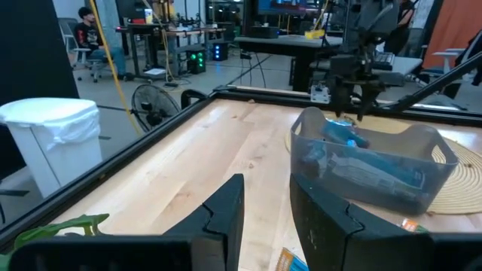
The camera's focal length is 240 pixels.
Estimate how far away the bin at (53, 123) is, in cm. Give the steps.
Physical span ≈ 47.9 cm
Edges: (21, 152), (97, 109)
Span in pixels = sqrt((97 - 21)^2 + (152 - 109)^2) = 87 px
Depth = focal length * physical span / span in pixels = 240 * 47.9 / 87 = 132.1 cm
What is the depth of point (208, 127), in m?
0.56
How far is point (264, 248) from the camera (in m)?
0.27
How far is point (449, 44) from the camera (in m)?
3.39
